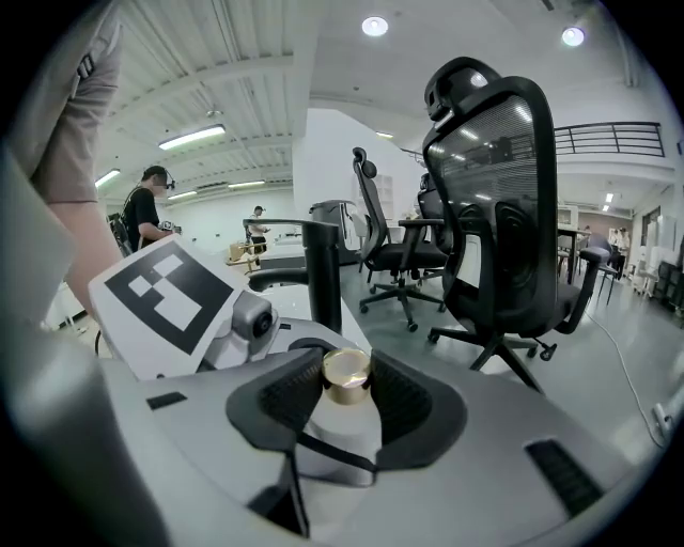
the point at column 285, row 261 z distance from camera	1104 mm
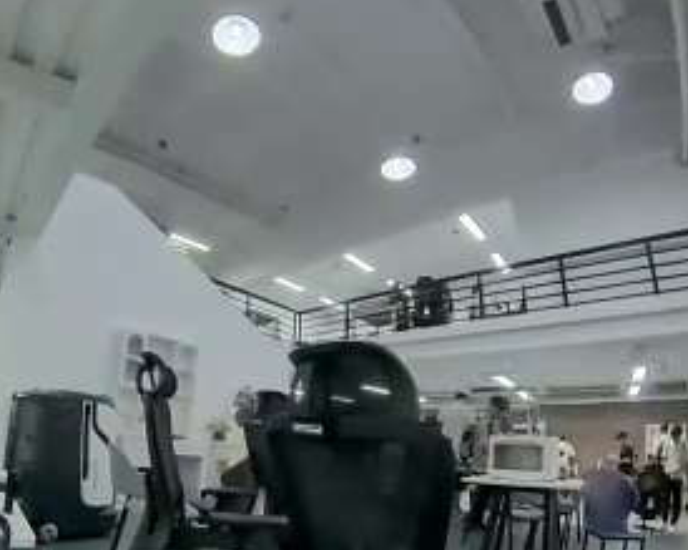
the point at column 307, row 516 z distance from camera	766 mm
